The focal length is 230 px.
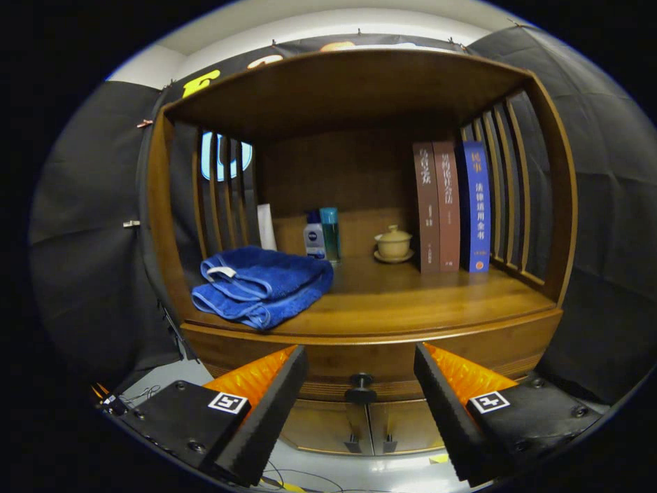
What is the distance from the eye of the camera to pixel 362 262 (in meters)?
0.49

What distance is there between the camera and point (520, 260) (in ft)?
0.88

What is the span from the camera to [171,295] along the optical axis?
27.5 cm

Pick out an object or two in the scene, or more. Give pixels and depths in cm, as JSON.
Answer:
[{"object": "desk", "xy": [413, 295], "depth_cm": 29.8}, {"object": "bottles", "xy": [316, 234], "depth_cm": 51.7}, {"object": "books", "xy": [452, 204], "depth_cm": 34.9}, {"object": "towel", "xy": [263, 285], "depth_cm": 28.3}, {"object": "drawer", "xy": [364, 365], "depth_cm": 21.7}, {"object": "cabinet", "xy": [357, 323], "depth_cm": 24.8}]

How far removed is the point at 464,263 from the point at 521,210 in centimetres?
15.8

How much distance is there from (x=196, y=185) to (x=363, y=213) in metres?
0.38

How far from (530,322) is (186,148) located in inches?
53.77

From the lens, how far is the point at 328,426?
0.20 m

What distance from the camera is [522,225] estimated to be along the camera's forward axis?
25.8 cm

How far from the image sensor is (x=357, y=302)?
11.92 inches

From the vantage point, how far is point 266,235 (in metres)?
0.51

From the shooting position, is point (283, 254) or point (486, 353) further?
point (283, 254)

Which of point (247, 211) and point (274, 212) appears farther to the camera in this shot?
point (274, 212)

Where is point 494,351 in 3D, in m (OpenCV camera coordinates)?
(0.184, 0.138, 0.183)

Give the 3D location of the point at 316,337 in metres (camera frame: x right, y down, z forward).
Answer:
(-0.016, 0.115, 0.237)

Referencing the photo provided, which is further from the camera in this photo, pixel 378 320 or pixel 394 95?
pixel 394 95

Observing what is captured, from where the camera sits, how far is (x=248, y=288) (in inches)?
11.53

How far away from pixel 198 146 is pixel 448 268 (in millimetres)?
526
